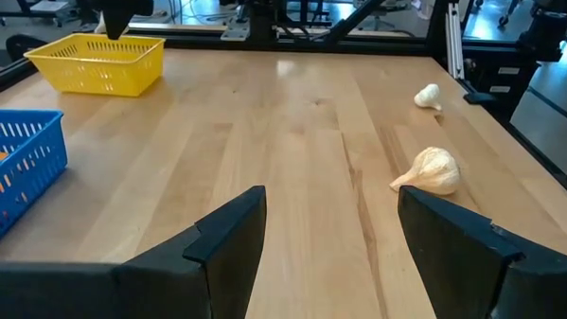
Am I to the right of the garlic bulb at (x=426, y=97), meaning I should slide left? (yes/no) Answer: No
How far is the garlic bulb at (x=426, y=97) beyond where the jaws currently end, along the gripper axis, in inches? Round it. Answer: 14 in
